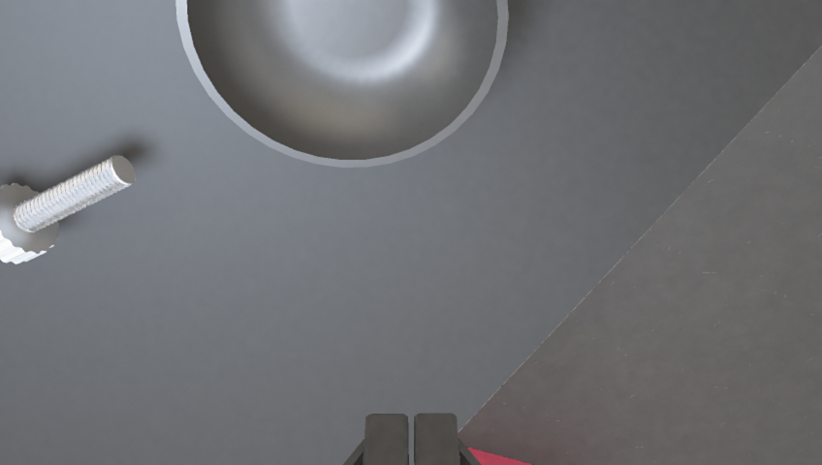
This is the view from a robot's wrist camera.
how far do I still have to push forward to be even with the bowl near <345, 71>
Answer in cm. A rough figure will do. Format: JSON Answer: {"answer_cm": 14}
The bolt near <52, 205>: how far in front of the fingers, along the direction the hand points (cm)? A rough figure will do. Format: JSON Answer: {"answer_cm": 12}
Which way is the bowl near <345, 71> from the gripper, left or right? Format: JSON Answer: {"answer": "left"}
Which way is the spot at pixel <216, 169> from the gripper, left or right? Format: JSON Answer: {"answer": "left"}
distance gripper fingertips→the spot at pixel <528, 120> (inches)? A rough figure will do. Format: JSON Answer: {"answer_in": 6}
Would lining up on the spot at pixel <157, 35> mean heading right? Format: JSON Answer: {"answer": false}
